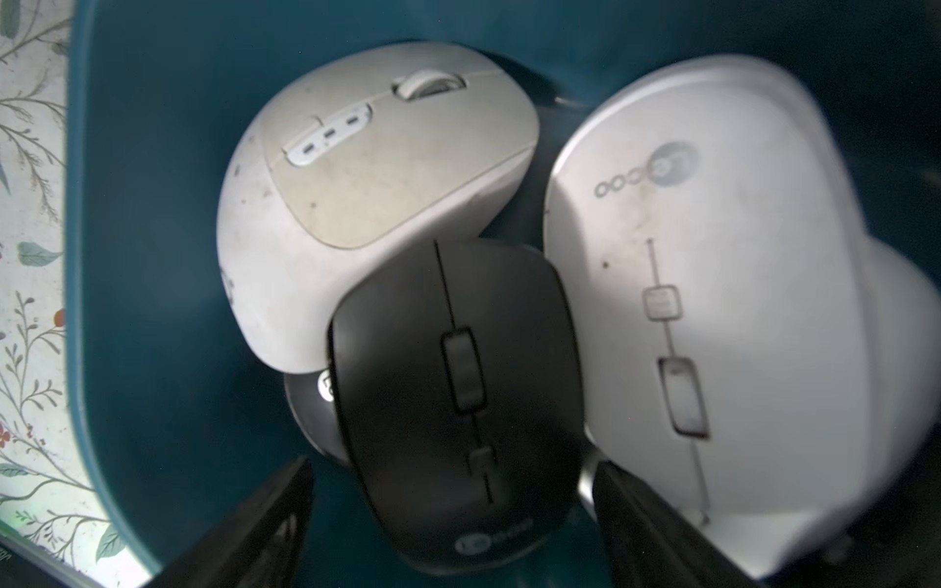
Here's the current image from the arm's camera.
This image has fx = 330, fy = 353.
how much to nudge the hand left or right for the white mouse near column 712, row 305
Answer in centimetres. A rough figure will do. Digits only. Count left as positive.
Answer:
-5
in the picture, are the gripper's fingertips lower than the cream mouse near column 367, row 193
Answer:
yes
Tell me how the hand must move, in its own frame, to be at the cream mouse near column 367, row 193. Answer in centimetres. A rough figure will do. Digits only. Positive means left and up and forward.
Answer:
[2, 7, 1]
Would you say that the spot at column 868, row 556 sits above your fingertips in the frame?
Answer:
no
